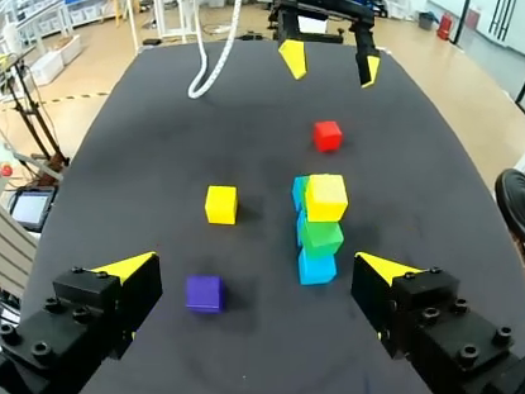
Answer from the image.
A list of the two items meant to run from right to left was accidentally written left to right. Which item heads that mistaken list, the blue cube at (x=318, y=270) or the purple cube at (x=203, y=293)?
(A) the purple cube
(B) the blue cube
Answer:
A
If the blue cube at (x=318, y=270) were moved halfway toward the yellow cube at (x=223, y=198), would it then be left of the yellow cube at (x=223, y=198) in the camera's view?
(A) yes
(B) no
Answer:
B
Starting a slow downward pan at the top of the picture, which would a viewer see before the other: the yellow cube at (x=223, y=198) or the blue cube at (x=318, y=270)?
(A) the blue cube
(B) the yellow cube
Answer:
B
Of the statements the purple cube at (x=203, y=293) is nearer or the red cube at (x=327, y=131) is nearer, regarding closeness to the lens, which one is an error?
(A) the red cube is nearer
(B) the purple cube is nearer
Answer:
A
